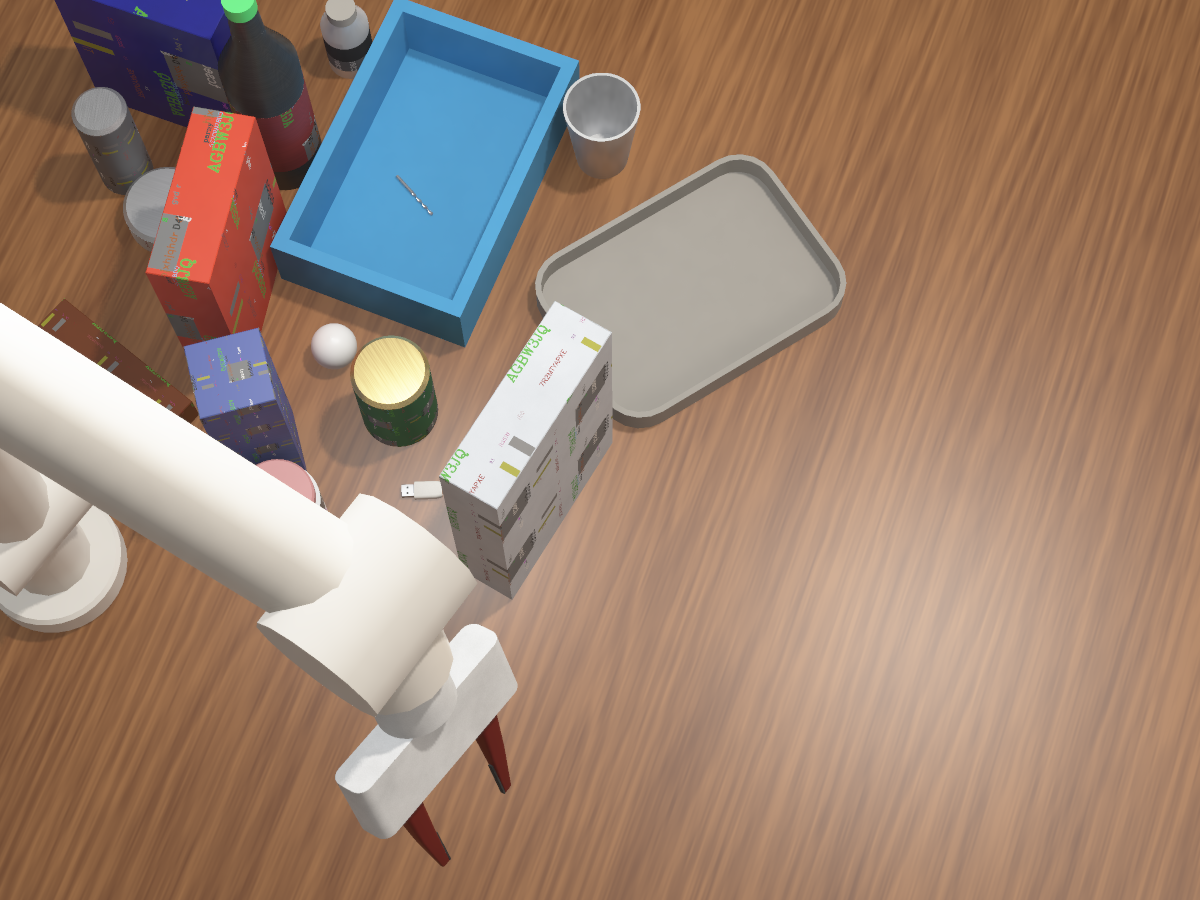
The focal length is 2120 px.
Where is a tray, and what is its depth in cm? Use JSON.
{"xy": [697, 286], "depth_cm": 210.8}
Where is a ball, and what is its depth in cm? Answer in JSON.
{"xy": [334, 346], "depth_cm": 204.6}
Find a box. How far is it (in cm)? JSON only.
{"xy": [243, 398], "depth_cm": 184.9}
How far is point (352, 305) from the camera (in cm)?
210.7
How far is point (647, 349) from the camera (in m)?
2.086
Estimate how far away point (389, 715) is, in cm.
144.4
